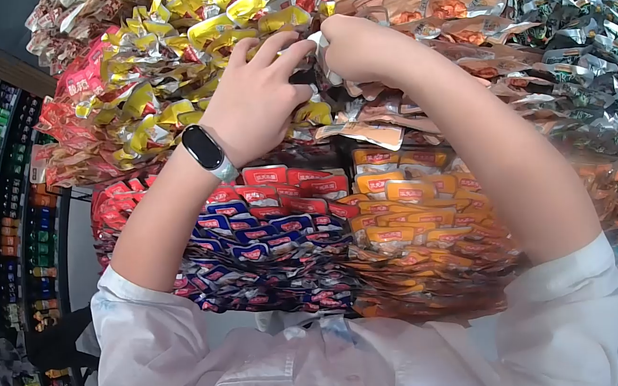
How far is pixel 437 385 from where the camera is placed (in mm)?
184

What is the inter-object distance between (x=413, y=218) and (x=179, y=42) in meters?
0.403

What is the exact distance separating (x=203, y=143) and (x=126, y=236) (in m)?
0.130

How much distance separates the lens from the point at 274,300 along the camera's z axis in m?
0.461

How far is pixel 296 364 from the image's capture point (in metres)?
0.239

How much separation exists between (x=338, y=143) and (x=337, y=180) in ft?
0.191

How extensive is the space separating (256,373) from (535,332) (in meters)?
0.244

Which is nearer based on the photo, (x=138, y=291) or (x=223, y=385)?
(x=223, y=385)

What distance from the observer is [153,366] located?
210 mm

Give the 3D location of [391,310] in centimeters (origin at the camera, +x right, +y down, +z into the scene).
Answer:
(12.9, 18.1, 41.5)

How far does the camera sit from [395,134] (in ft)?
0.891

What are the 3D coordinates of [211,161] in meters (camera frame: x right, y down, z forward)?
(-0.080, -0.027, 0.231)

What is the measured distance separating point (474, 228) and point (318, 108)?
0.278m

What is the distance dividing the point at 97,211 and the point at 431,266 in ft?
2.305

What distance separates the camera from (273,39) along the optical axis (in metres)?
0.268

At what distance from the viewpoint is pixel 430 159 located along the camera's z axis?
1.298 feet

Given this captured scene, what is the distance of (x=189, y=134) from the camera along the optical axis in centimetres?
22.8

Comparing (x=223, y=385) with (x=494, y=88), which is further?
(x=494, y=88)

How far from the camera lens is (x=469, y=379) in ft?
0.576

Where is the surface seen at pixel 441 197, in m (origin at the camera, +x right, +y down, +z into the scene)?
(0.193, 0.003, 0.397)
